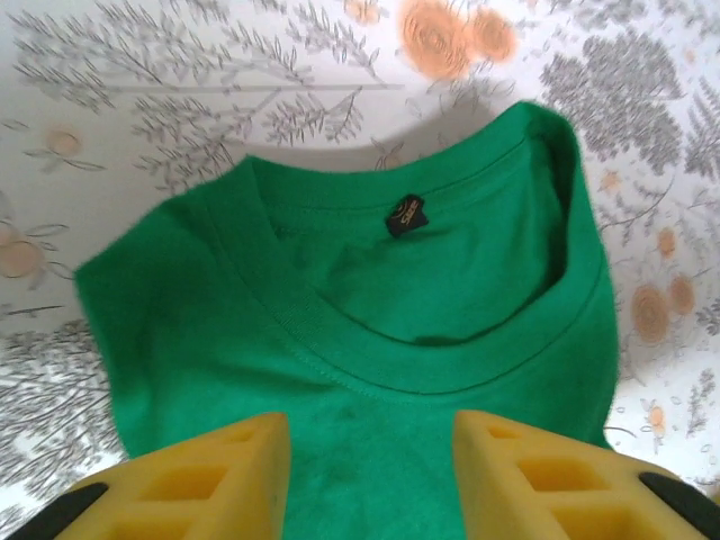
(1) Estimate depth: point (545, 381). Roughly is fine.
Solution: About 190 mm.
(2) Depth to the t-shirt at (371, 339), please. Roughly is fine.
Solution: About 165 mm.
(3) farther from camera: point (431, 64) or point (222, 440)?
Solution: The farther one is point (431, 64).
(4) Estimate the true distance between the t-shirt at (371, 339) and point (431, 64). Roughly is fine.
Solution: Roughly 150 mm.
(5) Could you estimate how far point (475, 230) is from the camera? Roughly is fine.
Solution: Point (475, 230) sits about 198 mm away.
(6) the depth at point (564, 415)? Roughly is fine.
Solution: Maybe 194 mm.
